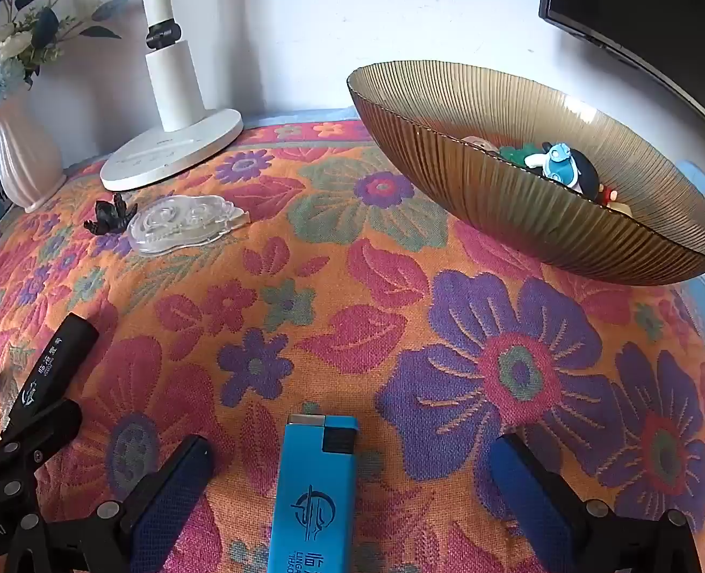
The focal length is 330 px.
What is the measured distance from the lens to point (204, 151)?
253 mm

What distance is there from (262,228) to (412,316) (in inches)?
4.01

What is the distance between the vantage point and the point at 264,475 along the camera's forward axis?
96mm

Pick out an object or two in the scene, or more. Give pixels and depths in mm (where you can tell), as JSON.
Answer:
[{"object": "dark monitor", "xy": [640, 10]}, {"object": "blue lighter", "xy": [313, 531], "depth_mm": 74}, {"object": "ribbed amber glass bowl", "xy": [452, 140]}]

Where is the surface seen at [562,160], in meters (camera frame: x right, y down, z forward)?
(0.108, -0.070, 0.140)

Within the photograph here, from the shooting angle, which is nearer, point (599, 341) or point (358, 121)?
point (599, 341)

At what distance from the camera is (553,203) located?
0.327 feet

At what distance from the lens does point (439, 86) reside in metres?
0.253

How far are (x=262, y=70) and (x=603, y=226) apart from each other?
39.3 centimetres

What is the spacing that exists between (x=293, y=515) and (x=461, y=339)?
0.308ft

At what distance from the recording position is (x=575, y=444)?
9.8cm

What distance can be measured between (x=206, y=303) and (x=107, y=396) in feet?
0.217

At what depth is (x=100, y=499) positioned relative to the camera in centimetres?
8.1

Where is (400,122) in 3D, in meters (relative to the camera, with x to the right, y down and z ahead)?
(0.019, -0.068, 0.123)

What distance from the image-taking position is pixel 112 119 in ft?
1.127

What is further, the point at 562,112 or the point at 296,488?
the point at 562,112

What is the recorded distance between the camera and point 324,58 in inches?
12.80

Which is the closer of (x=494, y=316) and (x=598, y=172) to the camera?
(x=494, y=316)
